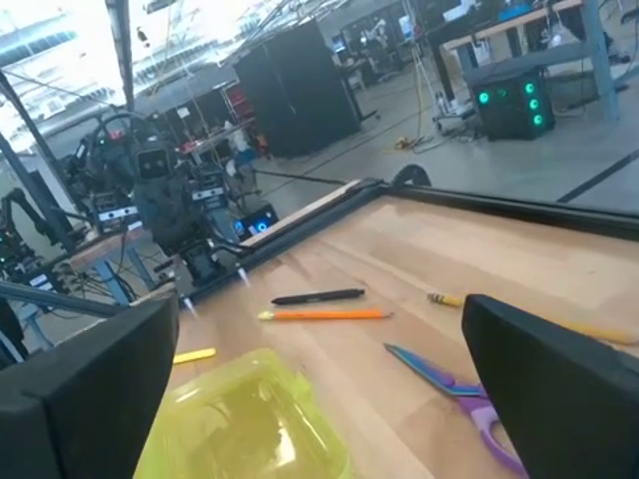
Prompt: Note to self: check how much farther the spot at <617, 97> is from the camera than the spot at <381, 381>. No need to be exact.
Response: 289 cm

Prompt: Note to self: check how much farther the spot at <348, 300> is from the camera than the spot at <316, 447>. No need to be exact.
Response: 20 cm

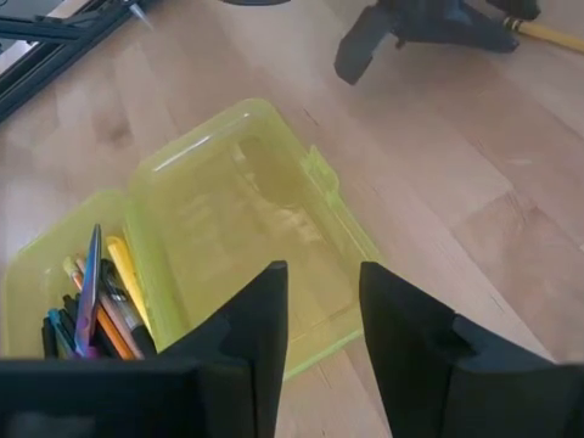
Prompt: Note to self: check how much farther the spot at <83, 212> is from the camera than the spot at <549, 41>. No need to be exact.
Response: 8 cm

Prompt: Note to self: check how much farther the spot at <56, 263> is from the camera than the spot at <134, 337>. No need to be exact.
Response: 7 cm

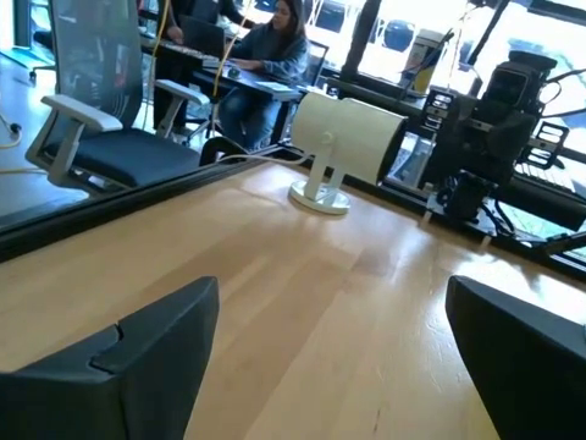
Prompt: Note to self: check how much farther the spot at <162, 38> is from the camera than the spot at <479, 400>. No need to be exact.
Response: 199 cm

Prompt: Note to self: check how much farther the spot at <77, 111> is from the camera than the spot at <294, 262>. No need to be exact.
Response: 83 cm

